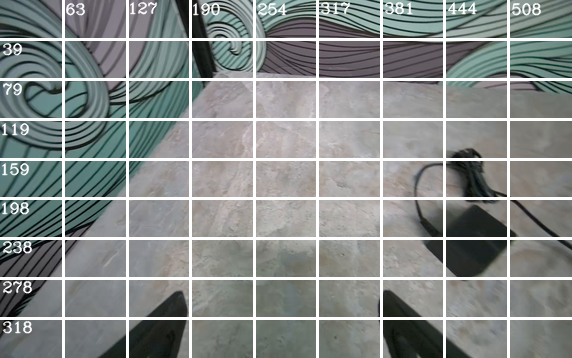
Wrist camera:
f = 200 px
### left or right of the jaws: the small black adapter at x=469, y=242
right

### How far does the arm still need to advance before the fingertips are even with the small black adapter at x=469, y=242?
approximately 59 mm

